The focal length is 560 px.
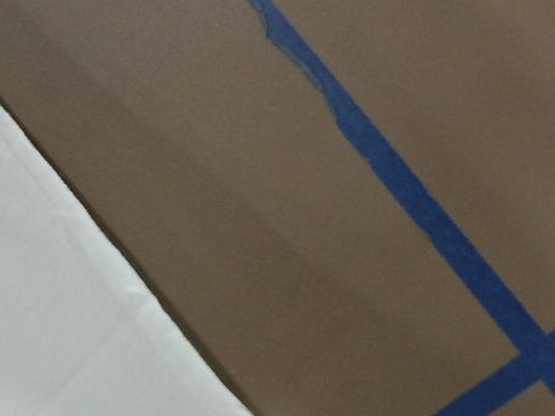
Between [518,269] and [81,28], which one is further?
[81,28]

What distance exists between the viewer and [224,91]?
0.20 metres

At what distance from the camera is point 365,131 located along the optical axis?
7.72 inches

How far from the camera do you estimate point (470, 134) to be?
7.55 inches

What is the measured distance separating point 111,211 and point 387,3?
0.12 m

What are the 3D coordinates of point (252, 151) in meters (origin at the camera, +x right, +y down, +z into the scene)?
(-0.009, -0.020, 0.201)

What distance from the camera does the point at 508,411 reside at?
0.19 meters

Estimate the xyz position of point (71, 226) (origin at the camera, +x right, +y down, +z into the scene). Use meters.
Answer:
(-0.077, 0.007, 0.205)

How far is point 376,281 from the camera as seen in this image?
0.19 metres

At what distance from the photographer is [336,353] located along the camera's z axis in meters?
0.19

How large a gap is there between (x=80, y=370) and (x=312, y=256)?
9.5 centimetres

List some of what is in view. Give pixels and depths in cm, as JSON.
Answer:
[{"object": "shirt", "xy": [1, 340], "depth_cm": 20.6}]

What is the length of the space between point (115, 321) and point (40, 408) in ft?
0.15

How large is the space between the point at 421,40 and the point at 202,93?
0.257 ft

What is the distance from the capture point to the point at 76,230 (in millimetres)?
205

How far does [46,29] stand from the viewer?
0.21 m

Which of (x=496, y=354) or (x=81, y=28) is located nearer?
(x=496, y=354)
